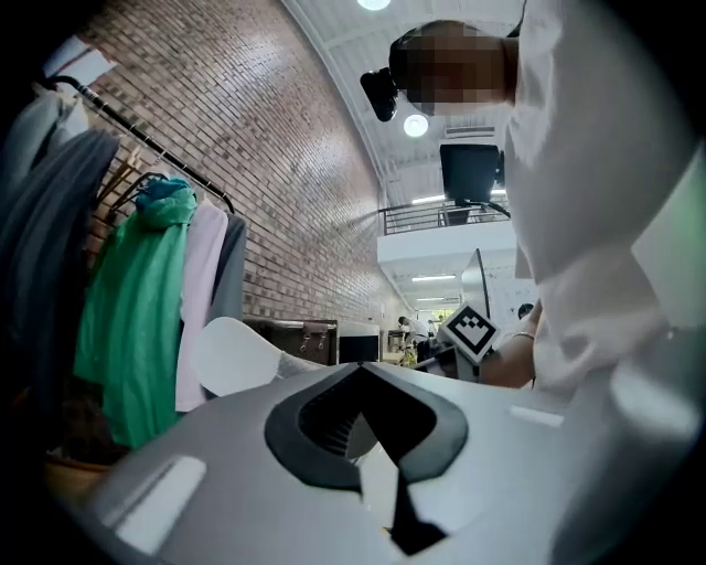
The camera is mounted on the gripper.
Using depth, how far is the spot at [299, 168] from the spot at [313, 144]?
502 mm
The spot at [329, 349] vs the spot at [282, 168], which is nearer the lens?
the spot at [329, 349]
Now find how far the spot at [313, 318] is from the spot at [271, 255].
669 mm
Looking at this photo, is the spot at [291, 132] farther from the camera than the spot at [313, 144]? Answer yes or no.
no
